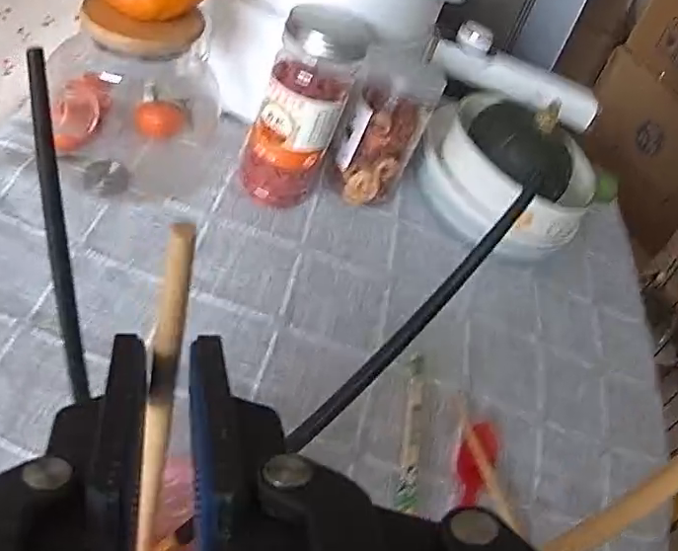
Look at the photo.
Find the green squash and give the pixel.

(523, 164)

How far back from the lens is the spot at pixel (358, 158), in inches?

19.1 inches

